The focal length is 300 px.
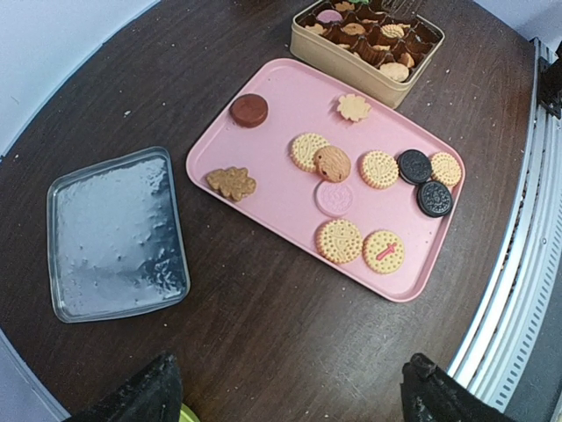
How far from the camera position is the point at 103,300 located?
28.2 centimetres

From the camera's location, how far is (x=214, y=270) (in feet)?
0.996

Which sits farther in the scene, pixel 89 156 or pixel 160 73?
pixel 160 73

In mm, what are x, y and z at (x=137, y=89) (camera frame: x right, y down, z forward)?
(-218, -189, 361)

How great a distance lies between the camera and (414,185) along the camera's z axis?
1.112 ft

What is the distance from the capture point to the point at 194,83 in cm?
36.7

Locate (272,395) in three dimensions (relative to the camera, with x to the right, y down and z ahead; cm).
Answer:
(-1.6, 18.2, 27.2)

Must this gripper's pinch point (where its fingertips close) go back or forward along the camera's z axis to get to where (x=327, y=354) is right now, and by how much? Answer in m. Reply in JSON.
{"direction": "forward", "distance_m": 0.194}

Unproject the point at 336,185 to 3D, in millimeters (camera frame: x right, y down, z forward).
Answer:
(55, -38, 330)

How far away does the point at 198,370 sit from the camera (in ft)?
0.899

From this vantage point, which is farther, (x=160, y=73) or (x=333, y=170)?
(x=160, y=73)

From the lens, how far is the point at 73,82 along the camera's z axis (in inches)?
14.35

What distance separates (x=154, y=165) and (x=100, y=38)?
12.77 inches

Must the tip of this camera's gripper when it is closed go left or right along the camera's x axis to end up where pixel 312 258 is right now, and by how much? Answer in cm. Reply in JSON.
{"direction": "right", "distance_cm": 2.4}

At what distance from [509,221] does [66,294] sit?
59.2 centimetres

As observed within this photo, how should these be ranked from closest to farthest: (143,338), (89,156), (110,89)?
1. (143,338)
2. (89,156)
3. (110,89)

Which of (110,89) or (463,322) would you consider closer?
(463,322)

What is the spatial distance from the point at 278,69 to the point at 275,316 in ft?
1.047

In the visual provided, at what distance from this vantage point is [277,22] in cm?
40.9

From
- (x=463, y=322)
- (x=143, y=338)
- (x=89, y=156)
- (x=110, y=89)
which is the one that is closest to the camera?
(x=143, y=338)

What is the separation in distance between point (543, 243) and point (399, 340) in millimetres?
284

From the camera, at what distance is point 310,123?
0.353 meters

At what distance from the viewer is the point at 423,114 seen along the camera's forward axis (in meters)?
0.376

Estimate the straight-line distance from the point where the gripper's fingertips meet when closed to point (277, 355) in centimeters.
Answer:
21.0

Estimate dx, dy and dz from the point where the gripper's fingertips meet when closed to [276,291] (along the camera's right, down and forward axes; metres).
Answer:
(-0.014, 0.021, 0.209)

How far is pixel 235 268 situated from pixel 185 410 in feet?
0.523

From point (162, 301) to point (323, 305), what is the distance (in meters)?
0.172
